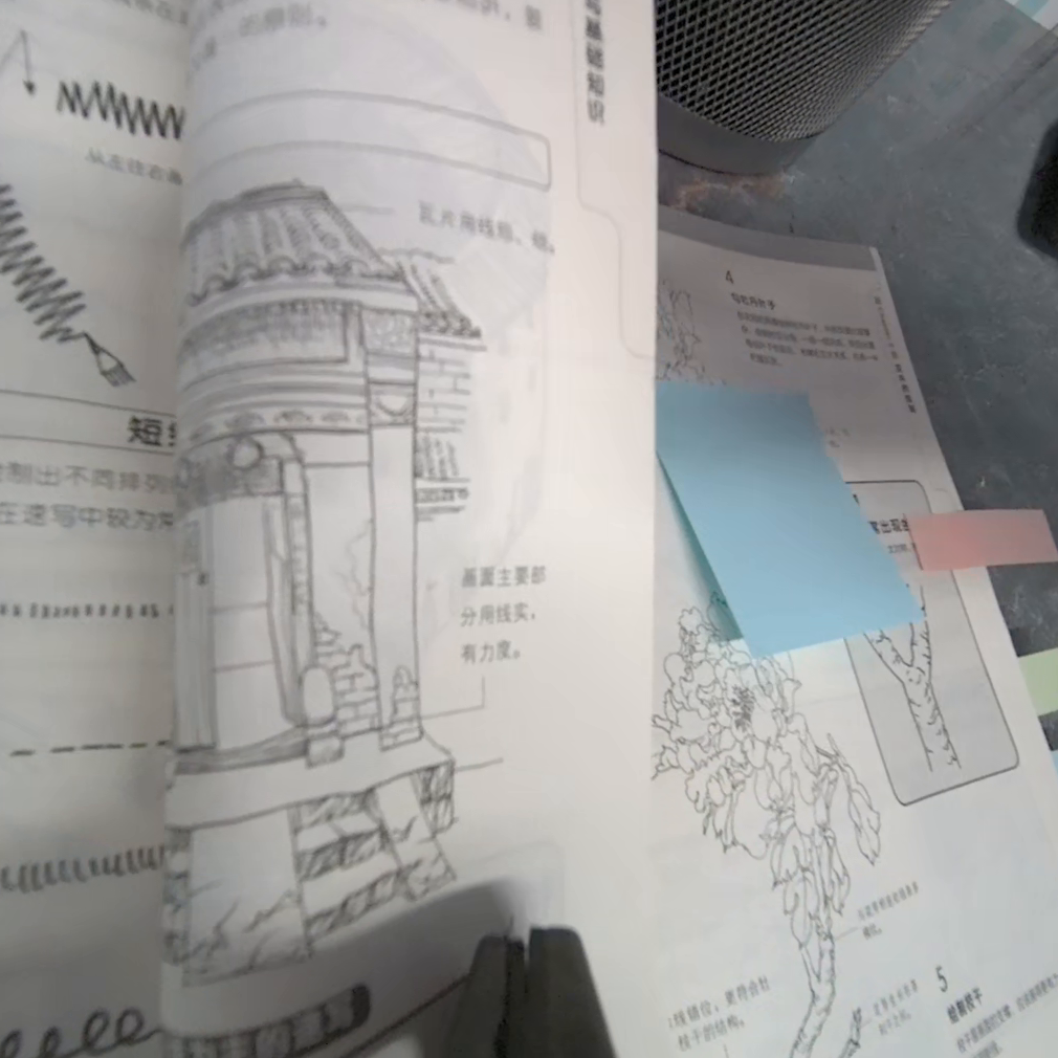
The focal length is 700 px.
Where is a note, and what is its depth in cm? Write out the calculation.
Position in the image: (805, 570)
Edge pixels: (716, 386), (839, 638)
Size in pixels = sqrt((839 - 716)^2 + (638 - 386)^2) = 280 px
True size ≈ 7.9 cm
Distance = focal length * true size / size in pixels = 700 * 7.9 / 280 = 19.8 cm
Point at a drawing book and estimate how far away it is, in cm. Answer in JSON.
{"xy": [92, 614], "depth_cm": 10.4}
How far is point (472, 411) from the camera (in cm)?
10.4
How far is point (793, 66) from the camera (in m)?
0.234
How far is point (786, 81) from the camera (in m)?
0.239
